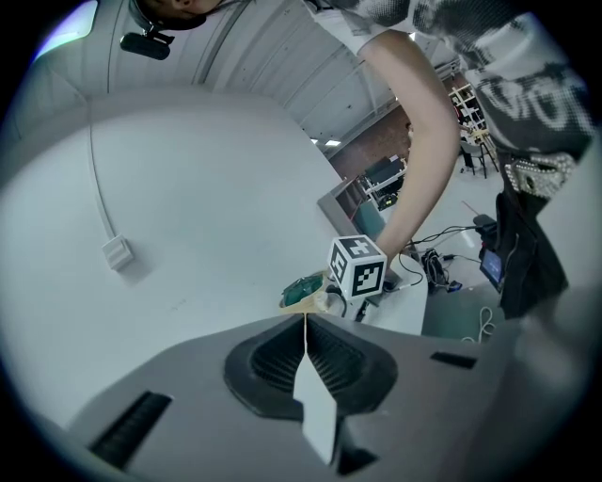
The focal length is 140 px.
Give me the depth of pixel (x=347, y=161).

514.9 cm.

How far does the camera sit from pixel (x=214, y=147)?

69.2 cm.

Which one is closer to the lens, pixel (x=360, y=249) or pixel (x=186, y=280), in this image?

Pixel (x=360, y=249).

